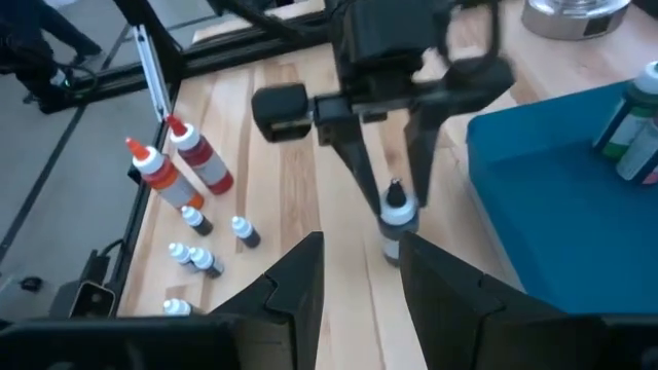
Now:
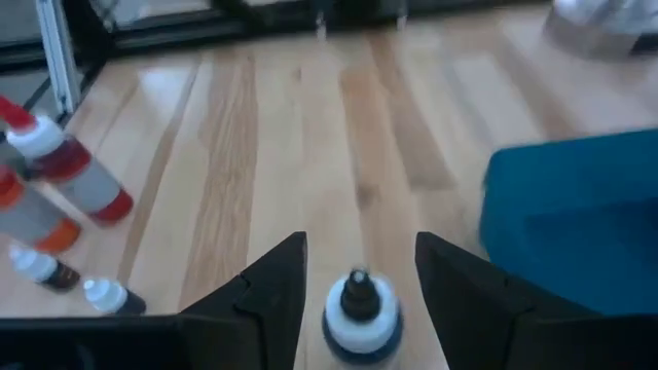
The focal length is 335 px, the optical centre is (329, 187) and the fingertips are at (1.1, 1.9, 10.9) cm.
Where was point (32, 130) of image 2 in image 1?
[185, 132]
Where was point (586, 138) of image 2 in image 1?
[540, 101]
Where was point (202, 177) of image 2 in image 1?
[276, 157]
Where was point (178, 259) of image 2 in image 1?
[273, 211]
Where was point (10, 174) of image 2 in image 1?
[170, 162]
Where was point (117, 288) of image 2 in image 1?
[248, 224]
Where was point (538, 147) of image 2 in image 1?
[501, 112]
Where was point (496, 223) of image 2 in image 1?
[479, 167]
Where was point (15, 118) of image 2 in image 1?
[175, 125]
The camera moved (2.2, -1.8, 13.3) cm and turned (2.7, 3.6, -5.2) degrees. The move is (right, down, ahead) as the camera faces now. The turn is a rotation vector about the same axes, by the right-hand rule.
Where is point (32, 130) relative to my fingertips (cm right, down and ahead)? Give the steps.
In image 1: (185, 132)
Lens distortion: small
Without the rotation = (185, 132) rotated by (-2.7, -3.6, 5.2) degrees = (166, 133)
Shift in x = 166 − 32 = 134 px
Pixels from centre = 166 − 329 = -163 px
Depth = (focal length × move right − pixels from centre × move ahead) ÷ shift = (335 × 2.2 − (-163) × 13.3) ÷ 134 = (737 − (-2167.9)) ÷ 134 = 2904.9 ÷ 134 = 21.7 cm
Right of the camera ≈ -19.6 cm
Down from the camera ≈ -3.8 cm
Offset = (right, down, depth) − fingertips = (-19.6, -3.8, 21.7) − (1.1, 1.9, 10.9) = (-20.7, -5.7, 10.8) cm
Between the fingers? no
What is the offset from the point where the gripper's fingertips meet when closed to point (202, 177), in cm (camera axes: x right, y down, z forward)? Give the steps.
In image 1: (276, 157)
Lens distortion: small
Without the rotation = (276, 157) rotated by (-2.7, -3.6, 5.2) degrees = (257, 167)
Shift in x = 257 − 202 = 55 px
Pixels from centre = 257 − 329 = -72 px
Depth = (focal length × move right − pixels from centre × move ahead) ÷ shift = (335 × 2.2 − (-72) × 13.3) ÷ 55 = (737 − (-957.6)) ÷ 55 = 1694.6 ÷ 55 = 30.8 cm
Right of the camera ≈ -11.9 cm
Down from the camera ≈ -0.9 cm
Offset = (right, down, depth) − fingertips = (-11.9, -0.9, 30.8) − (1.1, 1.9, 10.9) = (-13.0, -2.8, 19.9) cm
Between the fingers? no
